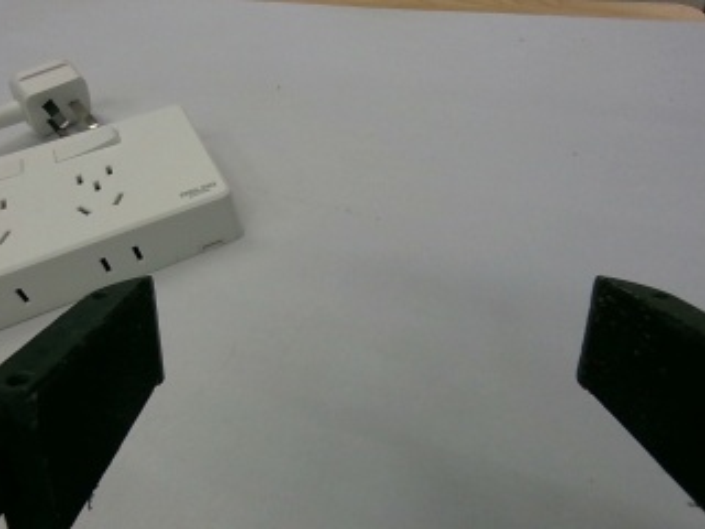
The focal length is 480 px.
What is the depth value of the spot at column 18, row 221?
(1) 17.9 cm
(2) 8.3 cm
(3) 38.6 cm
1
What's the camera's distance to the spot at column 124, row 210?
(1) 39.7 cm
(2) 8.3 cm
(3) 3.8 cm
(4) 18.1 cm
4
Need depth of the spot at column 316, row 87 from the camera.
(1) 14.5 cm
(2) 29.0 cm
2
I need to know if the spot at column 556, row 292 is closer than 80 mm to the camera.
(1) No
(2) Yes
1
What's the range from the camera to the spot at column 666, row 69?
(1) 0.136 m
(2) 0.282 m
2
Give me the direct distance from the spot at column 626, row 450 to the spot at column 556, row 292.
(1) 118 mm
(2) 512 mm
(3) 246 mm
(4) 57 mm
4
